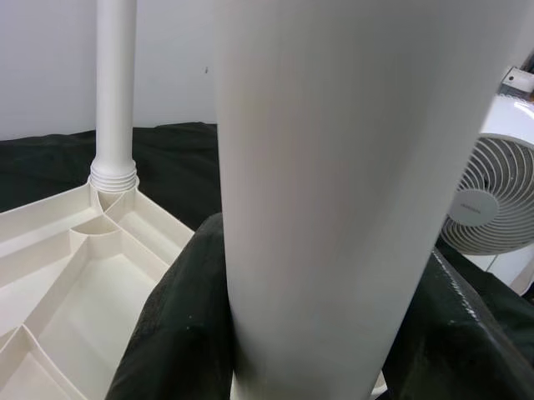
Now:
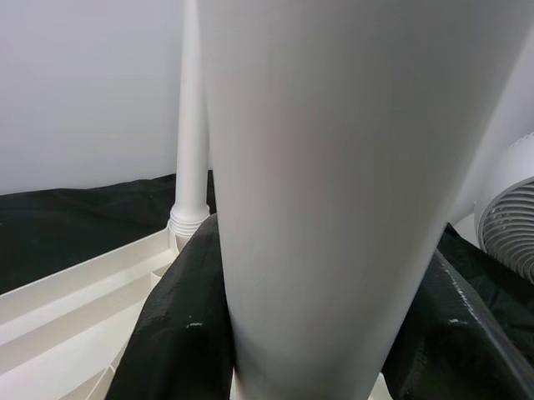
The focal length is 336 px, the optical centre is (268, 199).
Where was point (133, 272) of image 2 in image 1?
[48, 231]
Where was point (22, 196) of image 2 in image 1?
out of view
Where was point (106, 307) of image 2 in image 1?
[17, 268]
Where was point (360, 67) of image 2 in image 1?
out of view
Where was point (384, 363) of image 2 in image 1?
on the gripper
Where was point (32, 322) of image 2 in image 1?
out of view
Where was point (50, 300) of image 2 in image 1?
out of view
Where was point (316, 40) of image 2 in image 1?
out of view
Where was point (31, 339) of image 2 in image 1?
out of view
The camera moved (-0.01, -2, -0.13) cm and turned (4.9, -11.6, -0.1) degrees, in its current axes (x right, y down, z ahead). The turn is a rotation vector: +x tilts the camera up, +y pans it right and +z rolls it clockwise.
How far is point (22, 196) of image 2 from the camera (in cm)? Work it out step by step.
Same point in image 1: out of view, so can't triangulate
Estimated depth ≈ 46.2 cm
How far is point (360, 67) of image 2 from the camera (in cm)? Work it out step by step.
Same point in image 1: out of view, so can't triangulate
Estimated depth ≈ 4.2 cm
